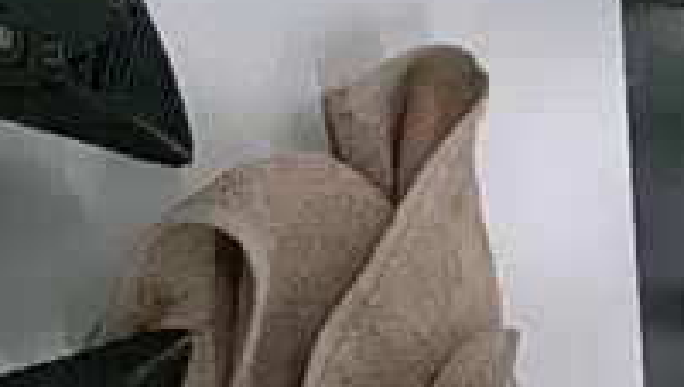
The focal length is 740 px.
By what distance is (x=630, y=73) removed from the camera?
300.1 cm

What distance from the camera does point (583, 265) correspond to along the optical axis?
50.0 centimetres

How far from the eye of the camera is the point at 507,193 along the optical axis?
0.419 m

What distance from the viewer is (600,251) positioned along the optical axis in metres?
0.523

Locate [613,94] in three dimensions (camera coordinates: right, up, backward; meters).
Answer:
(0.200, 0.073, -0.527)

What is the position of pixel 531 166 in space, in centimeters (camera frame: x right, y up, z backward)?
(11.5, 1.7, -43.7)

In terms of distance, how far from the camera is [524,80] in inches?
16.86

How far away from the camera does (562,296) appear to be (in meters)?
0.477

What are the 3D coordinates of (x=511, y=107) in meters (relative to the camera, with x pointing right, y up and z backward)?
(0.098, 0.049, -0.419)

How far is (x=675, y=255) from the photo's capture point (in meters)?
3.678

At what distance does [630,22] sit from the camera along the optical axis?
2972 millimetres

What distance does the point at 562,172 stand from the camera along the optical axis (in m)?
0.469
